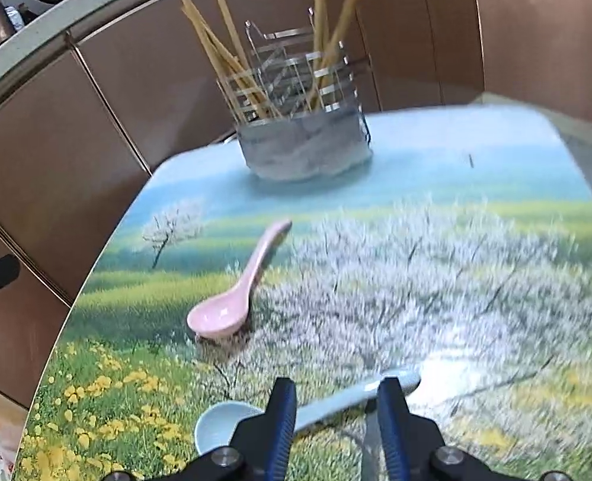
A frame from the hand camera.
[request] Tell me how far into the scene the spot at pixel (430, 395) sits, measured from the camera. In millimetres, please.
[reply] 196
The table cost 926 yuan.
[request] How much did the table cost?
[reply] The table cost 926 yuan.
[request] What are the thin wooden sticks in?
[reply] The thin wooden sticks are in a metal holder.
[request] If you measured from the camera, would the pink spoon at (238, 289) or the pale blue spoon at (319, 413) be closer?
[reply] pale blue spoon
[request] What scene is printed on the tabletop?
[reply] Blossoming trees and yellow flowers
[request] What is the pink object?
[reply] A spoon
